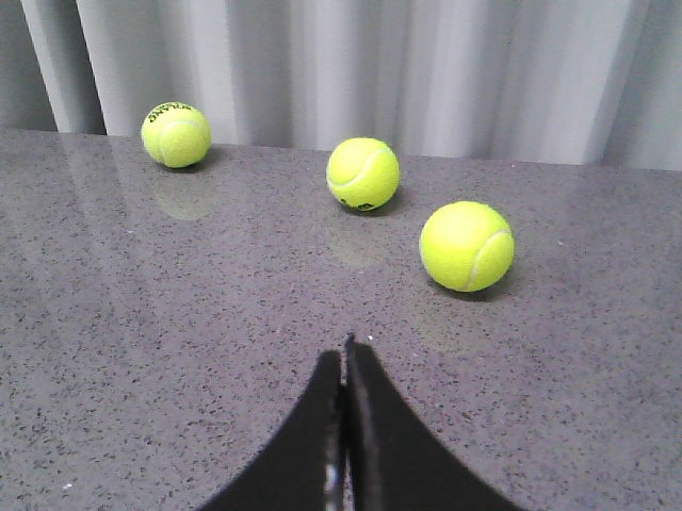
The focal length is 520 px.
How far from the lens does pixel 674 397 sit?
31.6 centimetres

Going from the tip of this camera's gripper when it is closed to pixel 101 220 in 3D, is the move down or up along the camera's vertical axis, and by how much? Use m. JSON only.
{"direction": "up", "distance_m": 0.052}

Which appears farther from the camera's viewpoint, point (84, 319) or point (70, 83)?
point (70, 83)

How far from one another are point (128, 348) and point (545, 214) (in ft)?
1.235

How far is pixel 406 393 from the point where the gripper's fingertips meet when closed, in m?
0.209

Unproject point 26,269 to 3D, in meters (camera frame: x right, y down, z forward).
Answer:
(-0.242, 0.021, 0.411)

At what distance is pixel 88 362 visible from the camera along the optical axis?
331mm

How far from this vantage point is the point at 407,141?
0.624m

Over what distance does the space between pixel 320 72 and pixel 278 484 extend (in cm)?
55.7

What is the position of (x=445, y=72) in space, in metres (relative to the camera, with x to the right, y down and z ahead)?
(0.116, -0.182, 0.564)

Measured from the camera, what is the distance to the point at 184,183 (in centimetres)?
53.5

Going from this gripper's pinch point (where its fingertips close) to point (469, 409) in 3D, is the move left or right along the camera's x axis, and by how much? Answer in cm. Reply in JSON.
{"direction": "right", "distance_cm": 7.3}

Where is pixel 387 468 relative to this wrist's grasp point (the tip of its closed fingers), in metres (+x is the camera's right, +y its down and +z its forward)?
(0.004, -0.002, -0.047)

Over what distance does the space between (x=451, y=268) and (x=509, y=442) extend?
12.1cm

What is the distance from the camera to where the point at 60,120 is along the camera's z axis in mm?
643

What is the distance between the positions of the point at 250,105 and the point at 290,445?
568mm

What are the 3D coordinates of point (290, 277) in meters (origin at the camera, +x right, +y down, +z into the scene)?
(-0.037, 0.026, 0.406)

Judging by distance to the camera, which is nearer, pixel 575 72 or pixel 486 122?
pixel 575 72

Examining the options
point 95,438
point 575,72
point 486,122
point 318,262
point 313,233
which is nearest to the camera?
point 95,438

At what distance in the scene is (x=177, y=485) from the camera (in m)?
0.264

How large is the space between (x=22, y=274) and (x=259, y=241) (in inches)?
7.13

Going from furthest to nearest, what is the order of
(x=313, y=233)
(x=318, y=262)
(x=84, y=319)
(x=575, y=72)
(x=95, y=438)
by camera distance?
(x=575, y=72), (x=313, y=233), (x=318, y=262), (x=84, y=319), (x=95, y=438)

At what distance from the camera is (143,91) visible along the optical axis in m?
0.622

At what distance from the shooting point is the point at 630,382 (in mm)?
324

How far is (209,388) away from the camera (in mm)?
315

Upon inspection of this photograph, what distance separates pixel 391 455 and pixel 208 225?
0.417 metres

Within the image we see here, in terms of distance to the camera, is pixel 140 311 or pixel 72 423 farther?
pixel 140 311
